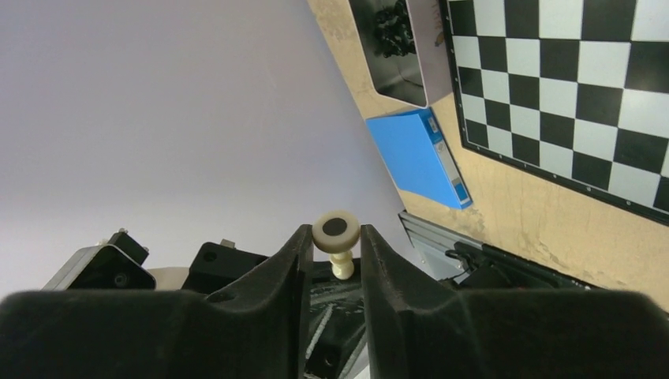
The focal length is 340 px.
### in the picture how much farther away the spot at pixel <140, 141> is than the spot at pixel <561, 192>
Tell me briefly.
23.1 cm, approximately.

### which is deeper the spot at pixel <150, 274> or the spot at pixel <506, 281>
Answer in a sentence.
The spot at pixel <506, 281>, it's more distant.

### What's the distance from my viewpoint to the spot at pixel <603, 215>? Tell me briefly.
Maybe 32.6 cm.

### Tell me whether the spot at pixel <127, 282> is closer to the camera than the spot at pixel <201, 301>. (yes/no)
No.

### Say how far the spot at pixel <201, 301> is from the spot at pixel <561, 192>. Tell me briefly.
About 40.0 cm.

### What distance separates the spot at pixel <140, 141> from the spot at pixel <150, 274>? Tell me briefly.
Straight line: 46.5 cm.

